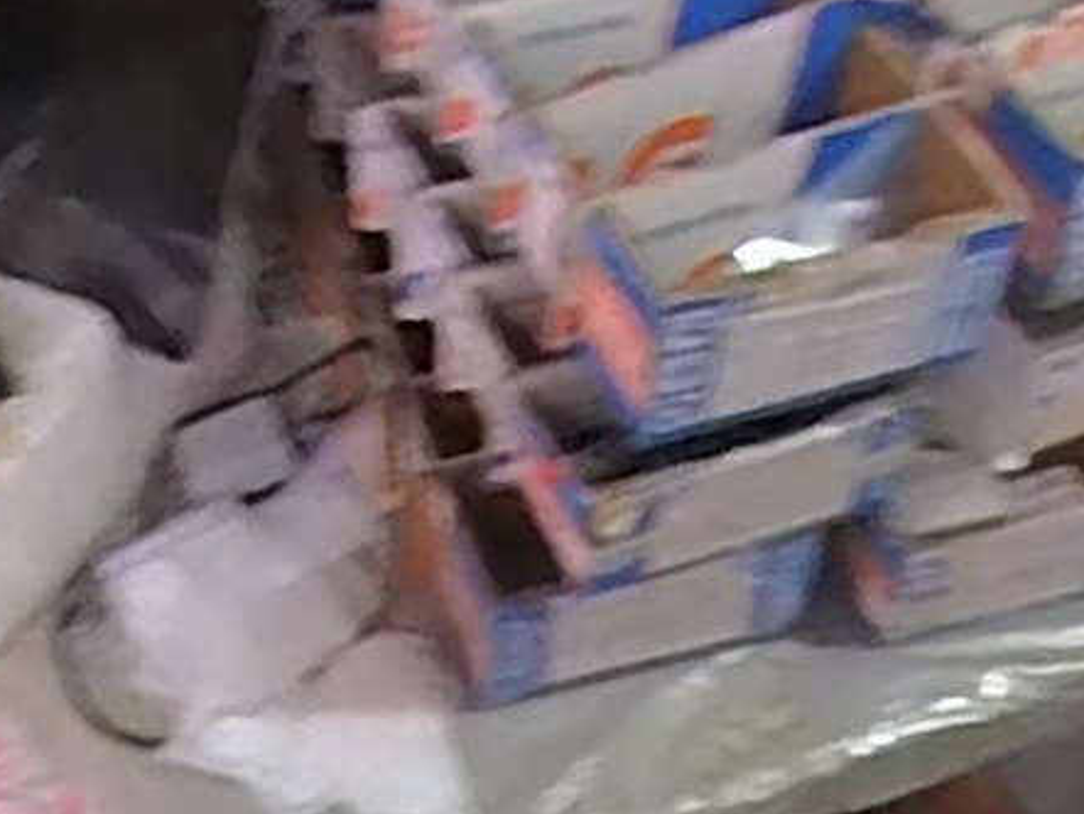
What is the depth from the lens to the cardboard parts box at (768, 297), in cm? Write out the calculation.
Edges: (576, 342), (1016, 204)
Physical span parallel to the image plane ≈ 17.6 cm
Span in the image = √((1016 - 576)² + (342 - 204)²) = 461 px
Focal length ≈ 1710 px
Distance = focal length · physical span / span in the image = 1710 · 17.6 / 461 = 65.3 cm
